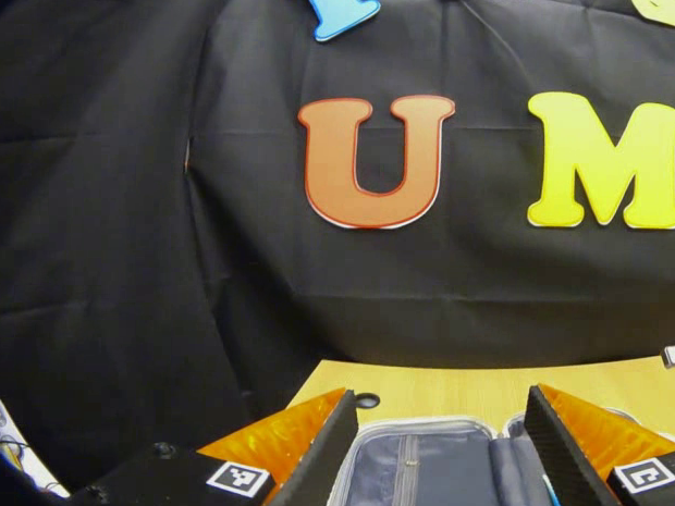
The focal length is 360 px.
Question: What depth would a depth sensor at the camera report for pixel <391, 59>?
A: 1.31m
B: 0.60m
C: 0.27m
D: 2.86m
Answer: B: 0.60m

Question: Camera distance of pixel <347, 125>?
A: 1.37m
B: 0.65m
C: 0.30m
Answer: B: 0.65m

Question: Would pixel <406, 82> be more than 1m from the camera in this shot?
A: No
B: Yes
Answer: A: No

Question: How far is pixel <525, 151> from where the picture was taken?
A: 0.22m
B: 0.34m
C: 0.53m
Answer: C: 0.53m

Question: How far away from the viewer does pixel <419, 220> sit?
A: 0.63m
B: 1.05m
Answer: A: 0.63m

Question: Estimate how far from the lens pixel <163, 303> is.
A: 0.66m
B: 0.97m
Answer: A: 0.66m

